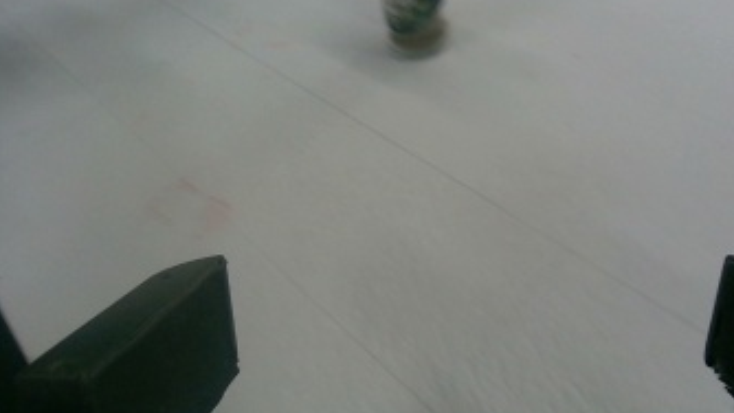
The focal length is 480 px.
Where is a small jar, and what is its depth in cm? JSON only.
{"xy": [407, 25], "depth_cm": 28.2}
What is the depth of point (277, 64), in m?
0.319
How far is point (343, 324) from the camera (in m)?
0.211
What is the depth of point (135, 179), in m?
0.278
